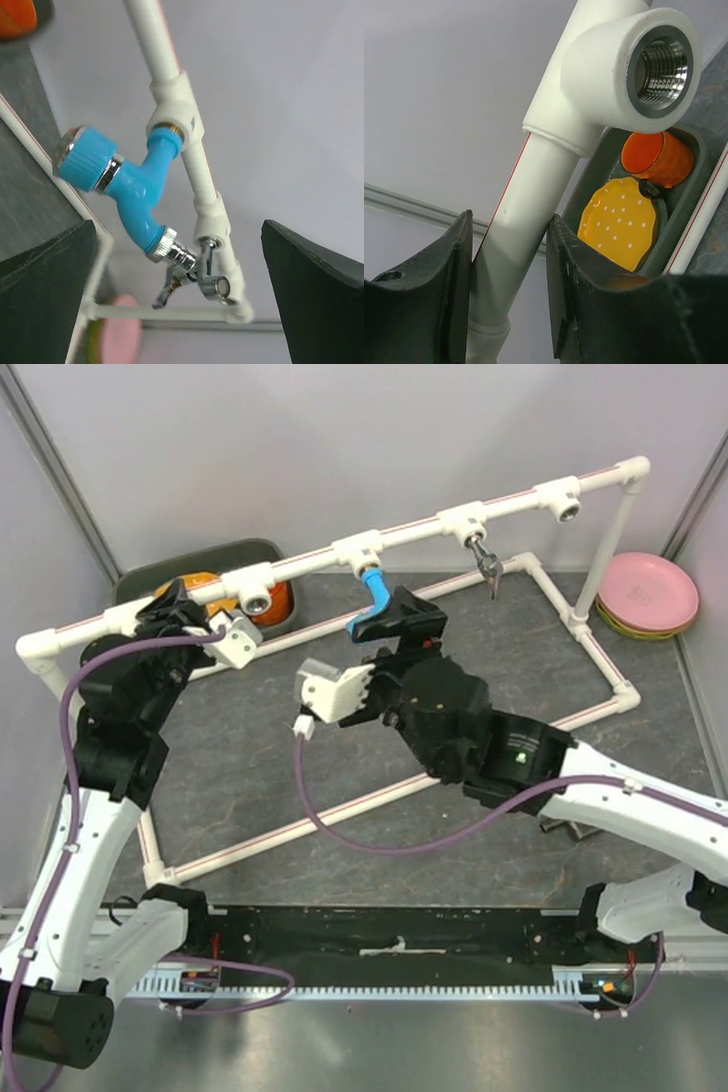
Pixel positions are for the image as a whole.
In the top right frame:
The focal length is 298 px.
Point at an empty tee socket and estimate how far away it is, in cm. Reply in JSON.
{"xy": [664, 68], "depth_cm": 10.5}
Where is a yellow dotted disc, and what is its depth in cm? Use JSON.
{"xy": [622, 224], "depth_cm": 54.9}
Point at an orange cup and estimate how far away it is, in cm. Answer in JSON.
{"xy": [656, 158], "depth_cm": 46.0}
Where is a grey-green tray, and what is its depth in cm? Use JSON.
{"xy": [703, 163], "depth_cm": 41.7}
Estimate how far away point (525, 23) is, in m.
0.489
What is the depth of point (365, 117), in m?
0.532
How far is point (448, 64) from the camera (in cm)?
50.7
